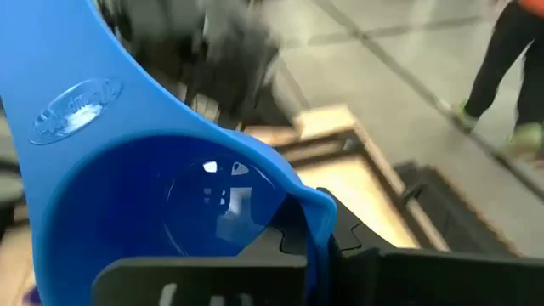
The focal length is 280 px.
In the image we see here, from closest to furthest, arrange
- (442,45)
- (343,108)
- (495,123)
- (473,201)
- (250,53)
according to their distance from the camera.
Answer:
(250,53)
(343,108)
(473,201)
(495,123)
(442,45)

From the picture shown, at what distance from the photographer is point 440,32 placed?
311.1 cm

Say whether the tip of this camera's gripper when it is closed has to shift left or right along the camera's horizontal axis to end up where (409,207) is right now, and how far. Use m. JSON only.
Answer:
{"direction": "right", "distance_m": 0.246}

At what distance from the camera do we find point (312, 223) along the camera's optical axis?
7.9 centimetres

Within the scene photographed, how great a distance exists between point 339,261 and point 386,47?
128.42 inches

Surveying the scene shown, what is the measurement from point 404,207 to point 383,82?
2.159 m

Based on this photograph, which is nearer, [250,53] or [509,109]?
[250,53]

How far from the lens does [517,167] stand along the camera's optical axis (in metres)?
1.755

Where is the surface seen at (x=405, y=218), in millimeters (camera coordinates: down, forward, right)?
(125, 528, 249)

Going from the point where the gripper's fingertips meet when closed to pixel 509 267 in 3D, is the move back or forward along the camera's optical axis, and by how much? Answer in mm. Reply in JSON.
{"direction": "back", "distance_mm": 74}

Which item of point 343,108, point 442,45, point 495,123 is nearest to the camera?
point 343,108

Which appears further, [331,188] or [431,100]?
[431,100]

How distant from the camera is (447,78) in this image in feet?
8.125

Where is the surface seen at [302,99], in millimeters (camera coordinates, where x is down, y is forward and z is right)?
(-437, 2259, 217)

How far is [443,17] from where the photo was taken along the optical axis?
3.395 meters

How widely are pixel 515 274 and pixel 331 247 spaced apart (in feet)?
0.122

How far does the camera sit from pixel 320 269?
0.241ft

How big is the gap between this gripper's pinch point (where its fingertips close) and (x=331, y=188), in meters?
0.491

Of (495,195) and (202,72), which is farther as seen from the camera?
(495,195)

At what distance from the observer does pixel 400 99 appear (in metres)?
2.256

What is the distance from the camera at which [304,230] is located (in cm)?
7.3

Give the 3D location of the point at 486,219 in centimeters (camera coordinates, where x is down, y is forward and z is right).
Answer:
(36.0, 149.2, 114.8)

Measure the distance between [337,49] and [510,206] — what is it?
201.8cm

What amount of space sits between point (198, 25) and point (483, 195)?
1.900 m

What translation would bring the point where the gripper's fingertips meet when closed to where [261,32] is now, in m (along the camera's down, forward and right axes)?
(-0.142, 0.173, -0.025)

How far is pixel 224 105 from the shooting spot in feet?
1.041

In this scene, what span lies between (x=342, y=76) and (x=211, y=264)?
8.627ft
